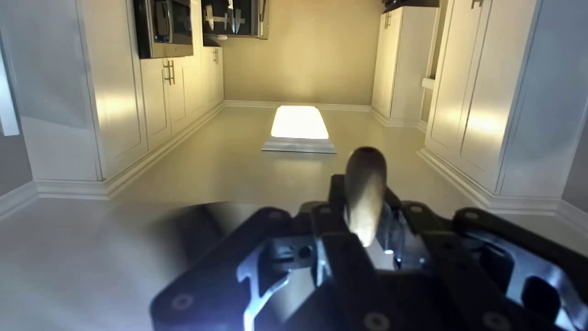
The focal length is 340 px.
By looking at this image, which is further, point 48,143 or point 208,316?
point 48,143

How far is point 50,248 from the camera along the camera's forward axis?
1.137 metres

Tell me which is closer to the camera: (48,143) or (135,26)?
(48,143)

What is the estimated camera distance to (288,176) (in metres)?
1.870

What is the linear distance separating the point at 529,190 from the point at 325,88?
265.9 centimetres

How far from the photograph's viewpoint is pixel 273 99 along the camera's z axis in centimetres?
392.1

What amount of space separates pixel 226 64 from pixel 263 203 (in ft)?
8.785

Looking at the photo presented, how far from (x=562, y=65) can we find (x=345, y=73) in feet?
8.571

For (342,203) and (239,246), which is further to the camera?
(342,203)

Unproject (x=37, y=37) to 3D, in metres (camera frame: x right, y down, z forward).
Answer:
(-1.001, -0.497, 1.307)

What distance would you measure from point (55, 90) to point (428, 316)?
65.65 inches

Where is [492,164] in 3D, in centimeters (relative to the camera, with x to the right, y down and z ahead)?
(92.6, -0.9, 159.3)

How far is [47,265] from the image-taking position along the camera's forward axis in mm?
1050

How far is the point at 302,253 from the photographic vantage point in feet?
0.377

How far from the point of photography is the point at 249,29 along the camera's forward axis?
3177 mm

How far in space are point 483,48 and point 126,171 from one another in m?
1.883

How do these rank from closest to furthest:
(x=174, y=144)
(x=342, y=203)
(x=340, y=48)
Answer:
(x=342, y=203), (x=174, y=144), (x=340, y=48)

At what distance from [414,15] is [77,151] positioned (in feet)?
9.555

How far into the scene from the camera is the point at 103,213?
4.508 feet

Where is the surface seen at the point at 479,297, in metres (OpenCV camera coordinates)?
(0.042, 0.030, 0.077)

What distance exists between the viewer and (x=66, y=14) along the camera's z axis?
1285 millimetres

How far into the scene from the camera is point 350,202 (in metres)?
0.134

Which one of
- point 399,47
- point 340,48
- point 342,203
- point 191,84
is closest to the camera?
point 342,203
